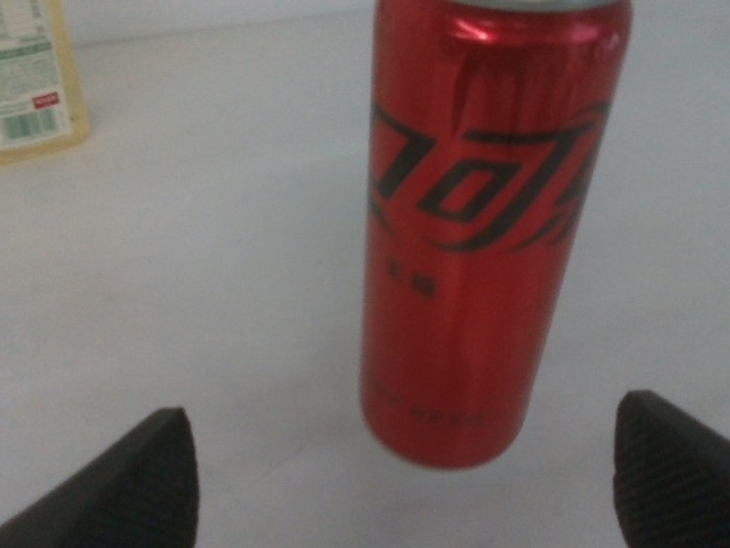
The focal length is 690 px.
The straight-line distance between the can near (484, 229) and pixel (101, 47) is 408 mm.
In this photo, of the can near (484, 229) and pixel (222, 262), the more distant one is pixel (222, 262).
From the camera's viewpoint, the farther of pixel (317, 416) and pixel (676, 229) is pixel (676, 229).
Pixel (309, 486) has a depth from the camera of 219 mm.
Pixel (101, 47) is at a depth of 482 mm.
